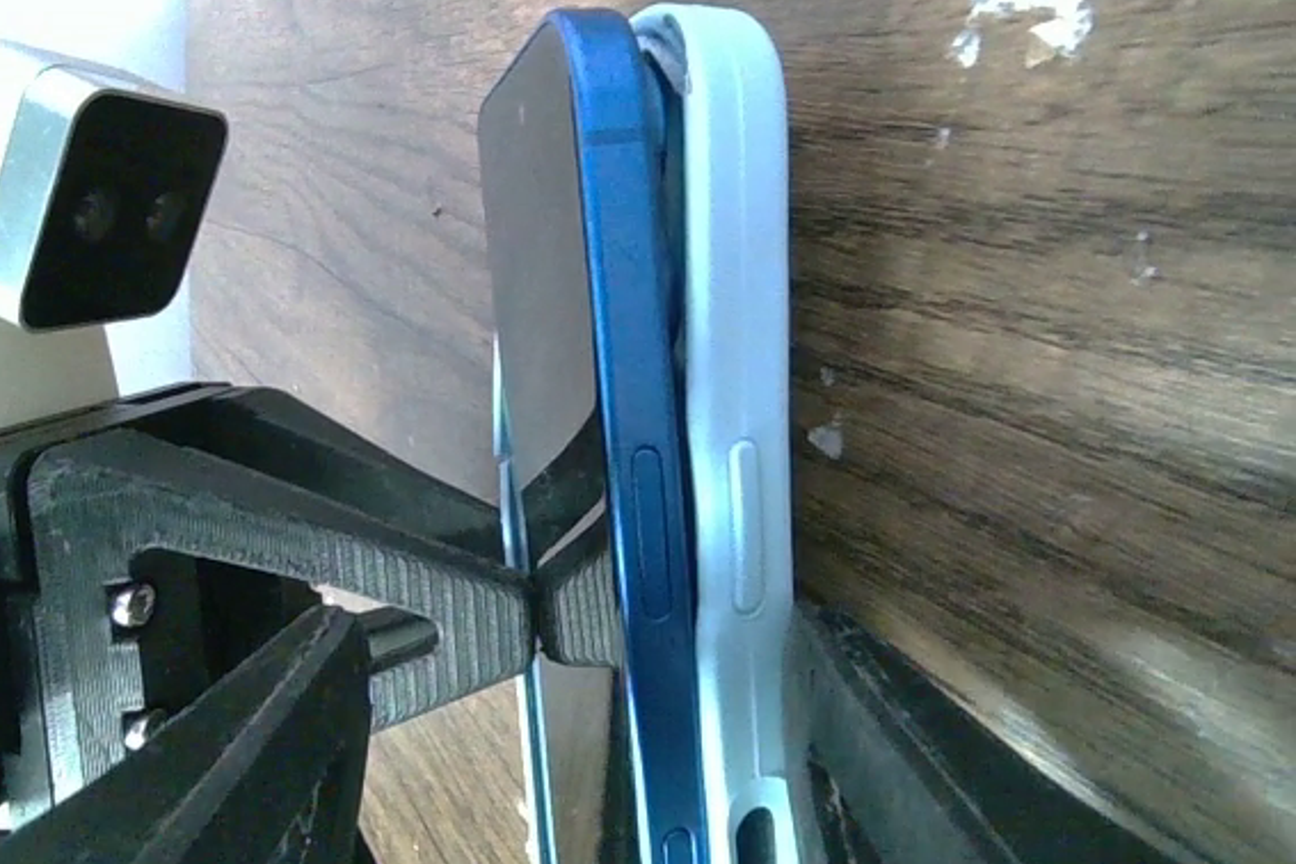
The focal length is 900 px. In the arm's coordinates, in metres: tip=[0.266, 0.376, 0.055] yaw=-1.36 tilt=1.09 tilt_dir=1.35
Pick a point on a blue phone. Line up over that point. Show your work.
Blue phone: pixel (581, 76)
Where the gripper would land: (629, 649)
Error right in the picture: about -0.001 m
Error up in the picture: about 0.063 m
Picture right, in the arm's axes = (cos(yaw), sin(yaw)) = (cos(-1.36), sin(-1.36)) = (0.209, -0.978)
Picture up, in the arm's axes = (-sin(yaw), cos(yaw)) = (0.978, 0.209)
Move = error right * picture right + error up * picture up = -0.001 * (0.209, -0.978) + 0.063 * (0.978, 0.209) = (0.061, 0.014) m
Goal = tip + move = (0.266, 0.376) + (0.061, 0.014) = (0.327, 0.390) m
Distance to move = sqrt(0.061^2 + 0.014^2) = 0.063 m
Lined up before moving (within 0.02 m)? 0.063 >= 0.02, so no
